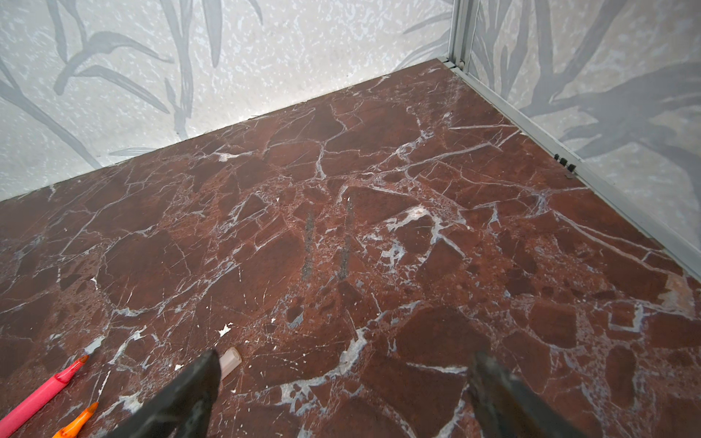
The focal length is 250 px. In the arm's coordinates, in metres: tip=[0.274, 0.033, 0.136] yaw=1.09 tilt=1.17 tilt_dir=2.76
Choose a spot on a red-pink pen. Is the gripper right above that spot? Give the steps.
Red-pink pen: at (52, 390)
Where the gripper would land: (376, 400)
Offset right in the image ≈ -0.317 m
Offset up in the image ≈ 0.015 m
Image right, in the arm's axes = (cos(yaw), sin(yaw)) = (cos(1.09), sin(1.09)) = (0.462, 0.887)
Image up, in the arm's axes = (-sin(yaw), cos(yaw)) = (-0.887, 0.462)
Move = offset right × image right + offset up × image up = -0.317 × (0.462, 0.887) + 0.015 × (-0.887, 0.462) = (-0.160, -0.274) m
New position = tip + move = (0.274, 0.033) + (-0.160, -0.274) = (0.114, -0.241) m
Length of the move = √((-0.160)² + (-0.274)²) = 0.317 m
Lined up (within 0.02 m)? 0.317 ≥ 0.02, so no
